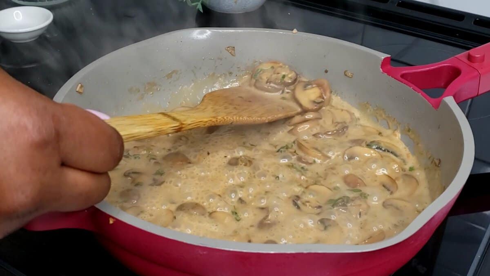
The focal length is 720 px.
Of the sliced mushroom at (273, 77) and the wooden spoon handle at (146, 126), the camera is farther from the sliced mushroom.
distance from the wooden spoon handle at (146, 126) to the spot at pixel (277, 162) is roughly 0.126 m
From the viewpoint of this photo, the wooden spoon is 0.538 m away.
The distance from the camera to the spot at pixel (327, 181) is 0.529 m.
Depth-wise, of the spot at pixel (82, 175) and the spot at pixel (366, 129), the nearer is the spot at pixel (82, 175).
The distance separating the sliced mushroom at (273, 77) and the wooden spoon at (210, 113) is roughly 0.088 m.
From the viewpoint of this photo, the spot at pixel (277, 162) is 0.546 m away.
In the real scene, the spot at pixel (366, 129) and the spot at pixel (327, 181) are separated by 0.073 m, point to point.
